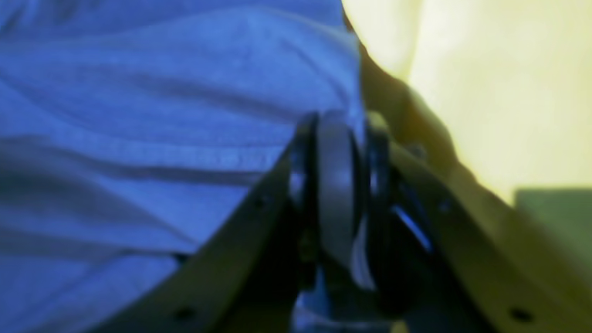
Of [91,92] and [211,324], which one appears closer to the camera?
[211,324]

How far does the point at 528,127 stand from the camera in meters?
0.179

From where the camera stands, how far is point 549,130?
0.177m

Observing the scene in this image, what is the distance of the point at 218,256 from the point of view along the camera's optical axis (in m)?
0.072

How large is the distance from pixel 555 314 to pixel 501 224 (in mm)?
138

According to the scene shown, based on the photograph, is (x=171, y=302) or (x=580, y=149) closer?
(x=171, y=302)

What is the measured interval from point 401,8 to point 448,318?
0.163m

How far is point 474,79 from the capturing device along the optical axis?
186 millimetres

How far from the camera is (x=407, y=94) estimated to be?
0.192 metres

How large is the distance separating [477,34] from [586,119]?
0.062 m

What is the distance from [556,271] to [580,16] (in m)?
0.115

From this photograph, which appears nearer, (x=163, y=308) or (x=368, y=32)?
(x=163, y=308)

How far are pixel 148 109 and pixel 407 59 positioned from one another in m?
0.116

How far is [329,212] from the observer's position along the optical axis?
94 mm

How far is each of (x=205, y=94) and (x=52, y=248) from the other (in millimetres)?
97

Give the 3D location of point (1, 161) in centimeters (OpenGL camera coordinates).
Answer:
(-12.8, 0.3, -20.2)

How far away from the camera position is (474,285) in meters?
0.061

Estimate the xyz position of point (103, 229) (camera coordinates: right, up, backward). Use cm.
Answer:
(-8.1, -2.7, -19.1)

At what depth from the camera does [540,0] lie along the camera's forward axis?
0.180 m

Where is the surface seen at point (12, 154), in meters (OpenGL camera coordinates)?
(-0.122, 0.006, -0.200)

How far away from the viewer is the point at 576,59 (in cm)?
17.5
